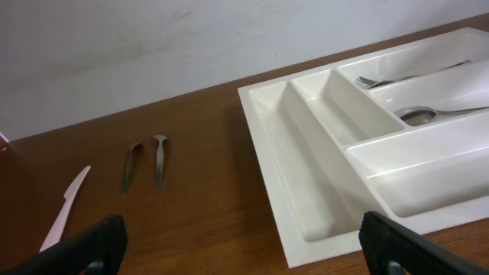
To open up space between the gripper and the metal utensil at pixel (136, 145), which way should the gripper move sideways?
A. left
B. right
B
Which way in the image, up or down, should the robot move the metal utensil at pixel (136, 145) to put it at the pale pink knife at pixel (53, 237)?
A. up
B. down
B
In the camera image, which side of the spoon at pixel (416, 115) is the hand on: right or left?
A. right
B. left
B
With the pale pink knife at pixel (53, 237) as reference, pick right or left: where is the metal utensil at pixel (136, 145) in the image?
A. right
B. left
A
